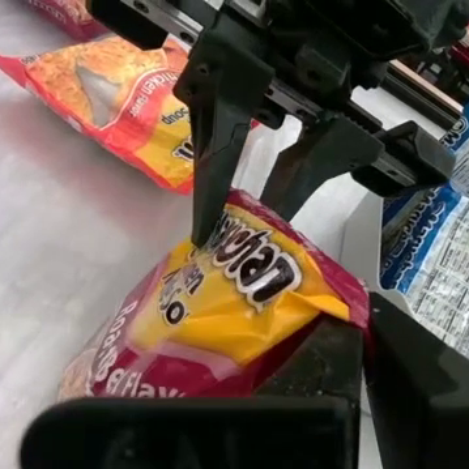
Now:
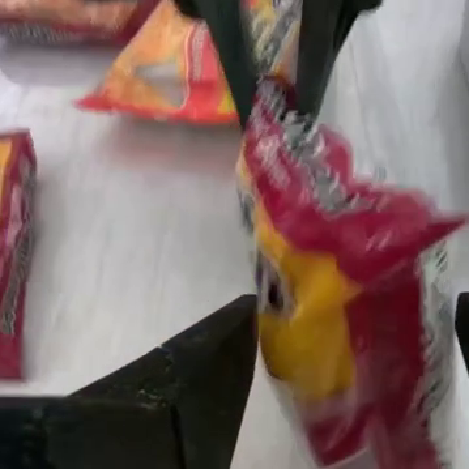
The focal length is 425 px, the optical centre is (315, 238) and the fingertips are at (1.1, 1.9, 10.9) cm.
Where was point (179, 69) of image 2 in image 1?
[119, 97]
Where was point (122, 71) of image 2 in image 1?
[64, 62]
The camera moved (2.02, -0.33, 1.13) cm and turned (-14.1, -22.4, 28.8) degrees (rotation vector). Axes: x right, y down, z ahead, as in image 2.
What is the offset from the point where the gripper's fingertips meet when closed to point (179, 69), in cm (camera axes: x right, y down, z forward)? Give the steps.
In image 1: (119, 97)
Lens distortion: small
Corrected for the turn = (119, 97) rotated by (14.1, 22.4, -28.8) degrees = (218, 71)
Disparity in x = 218 - 179 = 39 px
Pixels from centre = 218 - 315 = -97 px
Depth = (focal length * move right - pixels from centre * move ahead) / disparity = (425 * 2.02 - (-97) * 1.13) / 39 = (858.5 - (-109.61)) / 39 = 968.11 / 39 = 24.8 cm
Right of the camera = (x - centre x) * depth / focal length = (179 - 315) * 24.8 / 425 = -7.9 cm
Down from the camera = (y - centre y) * depth / focal length = (69 - 238) * 24.8 / 425 = -9.9 cm
From the fingertips = (right, down, depth) - fingertips = (-7.9, -9.9, 24.8) - (1.1, 1.9, 10.9) = (-9.0, -11.8, 13.9) cm
If I closed now, would that point be between the fingertips? no
